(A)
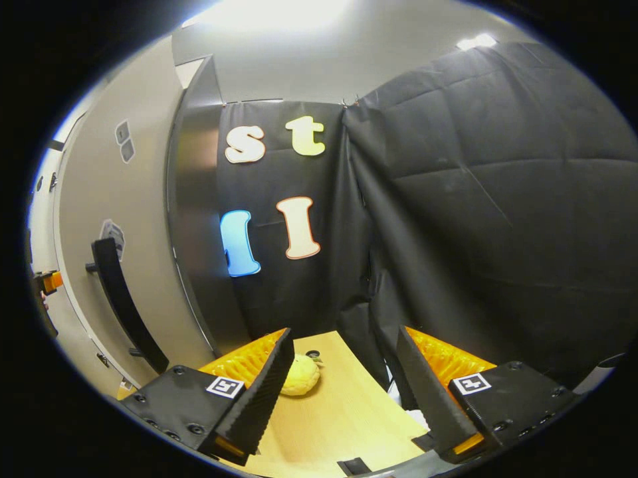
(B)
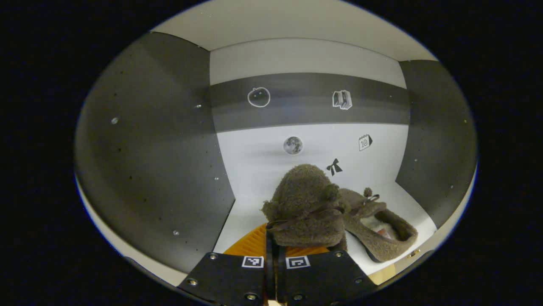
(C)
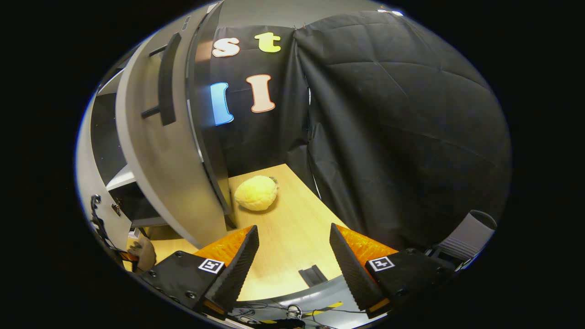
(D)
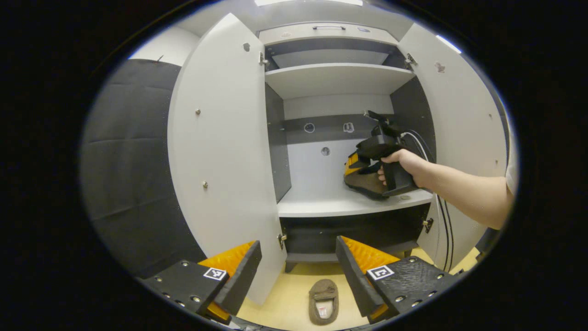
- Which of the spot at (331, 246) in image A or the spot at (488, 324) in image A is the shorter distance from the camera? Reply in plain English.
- That would be the spot at (488, 324) in image A.
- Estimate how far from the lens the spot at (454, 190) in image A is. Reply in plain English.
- That's 19.5 inches.
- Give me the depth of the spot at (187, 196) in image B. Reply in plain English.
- 6.3 inches from the camera.
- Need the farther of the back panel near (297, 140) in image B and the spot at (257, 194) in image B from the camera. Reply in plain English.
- The spot at (257, 194) in image B is farther.
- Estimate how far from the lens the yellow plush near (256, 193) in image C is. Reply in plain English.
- Approximately 21.0 inches.
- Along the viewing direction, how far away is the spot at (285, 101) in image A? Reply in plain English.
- Somewhere near 36.5 inches.
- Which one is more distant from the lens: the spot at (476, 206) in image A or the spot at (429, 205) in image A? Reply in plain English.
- That would be the spot at (429, 205) in image A.
